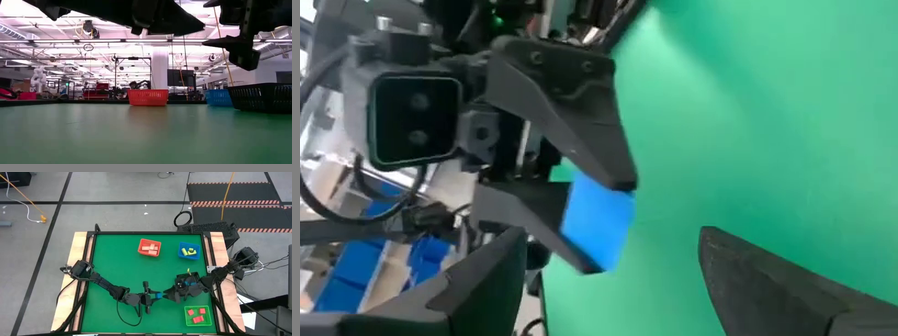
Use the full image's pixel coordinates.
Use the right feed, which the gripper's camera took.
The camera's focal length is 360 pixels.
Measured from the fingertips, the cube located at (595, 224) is 0.015 m away.
